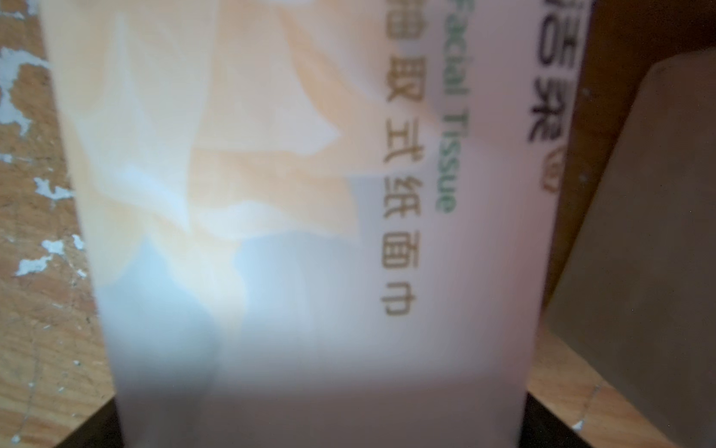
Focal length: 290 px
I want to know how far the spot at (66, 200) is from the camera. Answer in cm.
roughly 9.1 cm
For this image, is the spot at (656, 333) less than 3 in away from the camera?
nope
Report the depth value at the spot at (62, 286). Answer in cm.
roughly 9.8 cm
